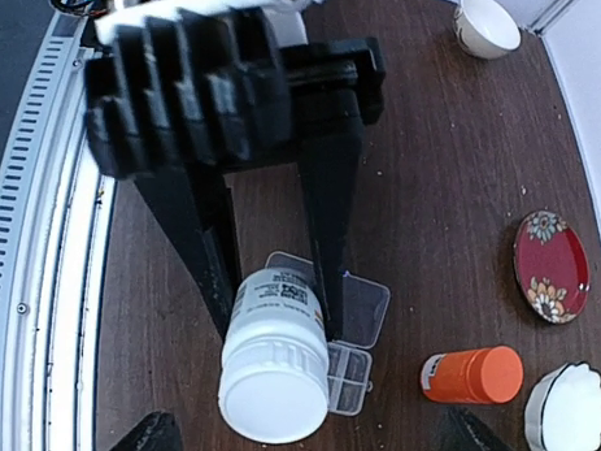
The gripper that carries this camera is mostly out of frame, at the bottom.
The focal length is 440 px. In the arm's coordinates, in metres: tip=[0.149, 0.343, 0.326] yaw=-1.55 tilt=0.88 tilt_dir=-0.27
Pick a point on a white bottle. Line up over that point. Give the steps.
White bottle: at (274, 356)
Going straight down, the gripper lands at: (288, 429)
Error right in the picture ≈ -0.005 m
Error up in the picture ≈ 0.020 m
Picture right, in the arm's axes = (cos(yaw), sin(yaw)) = (cos(-1.55), sin(-1.55)) = (0.021, -1.000)
Picture up, in the arm's axes = (-sin(yaw), cos(yaw)) = (1.000, 0.021)
Move = error right × picture right + error up × picture up = -0.005 × (0.021, -1.000) + 0.020 × (1.000, 0.021) = (0.020, 0.005) m
Goal = tip + move = (0.149, 0.343) + (0.020, 0.005) = (0.169, 0.348) m
Length of the move = √(0.020² + 0.005²) = 0.021 m
Lined up already (within 0.02 m)? 0.021 ≥ 0.02, so no
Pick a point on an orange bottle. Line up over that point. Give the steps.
Orange bottle: at (479, 376)
Going straight down, the gripper lands at: (288, 429)
Error right in the picture ≈ 0.226 m
Error up in the picture ≈ 0.008 m
Picture right, in the arm's axes = (cos(yaw), sin(yaw)) = (cos(-1.55), sin(-1.55)) = (0.021, -1.000)
Picture up, in the arm's axes = (-sin(yaw), cos(yaw)) = (1.000, 0.021)
Move = error right × picture right + error up × picture up = 0.226 × (0.021, -1.000) + 0.008 × (1.000, 0.021) = (0.013, -0.226) m
Goal = tip + move = (0.149, 0.343) + (0.013, -0.226) = (0.162, 0.117) m
Length of the move = √(0.013² + (-0.226)²) = 0.226 m
Lined up already (within 0.02 m)? 0.226 ≥ 0.02, so no
